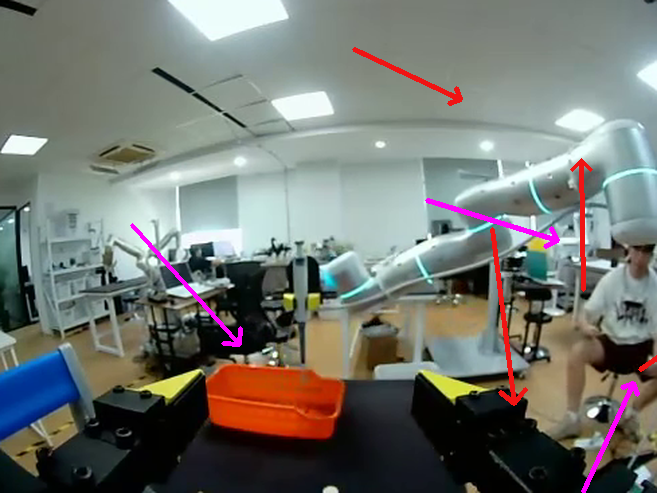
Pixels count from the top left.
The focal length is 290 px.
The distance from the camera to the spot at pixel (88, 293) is 2.26 meters.
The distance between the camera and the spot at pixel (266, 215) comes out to 5.44 meters.
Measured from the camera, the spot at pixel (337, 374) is 2.24 meters away.
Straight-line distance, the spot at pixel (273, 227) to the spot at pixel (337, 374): 3.69 meters.
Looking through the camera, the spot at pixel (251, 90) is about 2.46 meters away.
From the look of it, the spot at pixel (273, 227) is 5.44 meters from the camera.
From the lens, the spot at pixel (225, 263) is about 4.89 meters away.
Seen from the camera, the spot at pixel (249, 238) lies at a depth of 5.49 meters.
